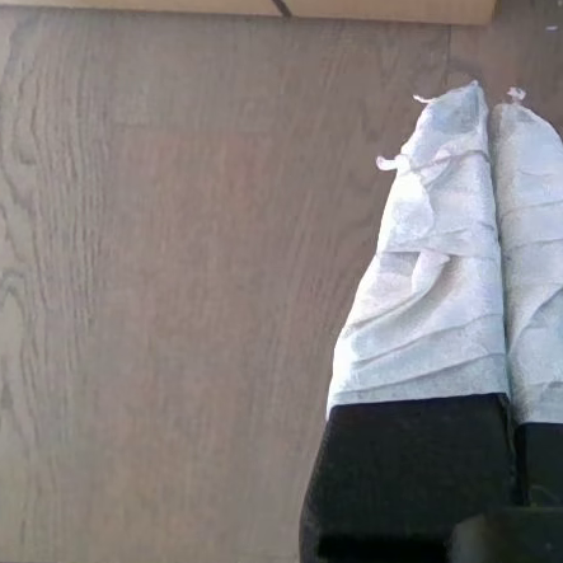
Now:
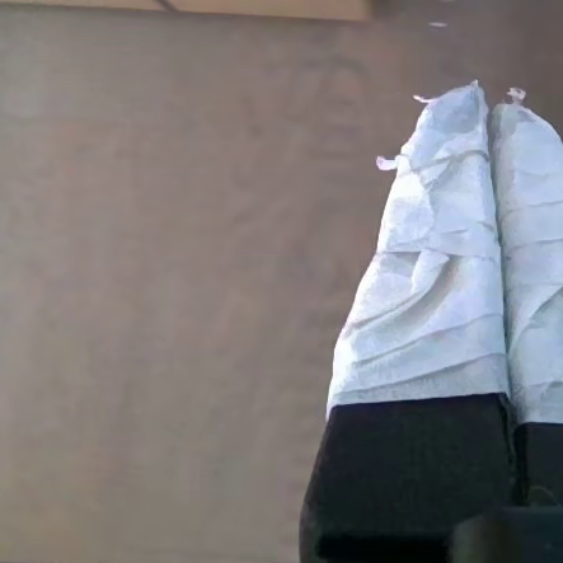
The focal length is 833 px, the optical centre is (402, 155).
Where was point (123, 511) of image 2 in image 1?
[244, 520]
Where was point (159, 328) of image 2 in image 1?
[277, 335]
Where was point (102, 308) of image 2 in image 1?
[218, 316]
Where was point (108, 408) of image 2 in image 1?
[227, 417]
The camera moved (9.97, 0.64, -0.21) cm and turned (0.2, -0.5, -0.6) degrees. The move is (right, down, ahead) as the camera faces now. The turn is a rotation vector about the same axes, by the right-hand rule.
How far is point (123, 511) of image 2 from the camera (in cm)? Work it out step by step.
In image 1: (244, 520)
Lens distortion: small
With the camera's turn undone = (244, 520) rotated by (-0.2, 0.5, 0.6) degrees = (247, 521)
Shift in x = 247 - 123 = 124 px
Pixels from centre = 247 - 402 = -155 px
Depth = (focal length * move right - pixels from centre * move ahead) / shift = (833 * 9.97 - (-155) * (-0.21)) / 124 = (8305.01 - 32.55) / 124 = 8272.46 / 124 = 66.7 cm
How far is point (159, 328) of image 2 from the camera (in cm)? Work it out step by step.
In image 1: (277, 335)
Lens distortion: small
With the camera's turn undone = (277, 335) rotated by (-0.2, 0.5, 0.6) degrees = (282, 337)
Shift in x = 282 - 159 = 123 px
Pixels from centre = 282 - 402 = -120 px
Depth = (focal length * move right - pixels from centre * move ahead) / shift = (833 * 9.97 - (-120) * (-0.21)) / 123 = (8305.01 - 25.2) / 123 = 8279.81 / 123 = 67.3 cm
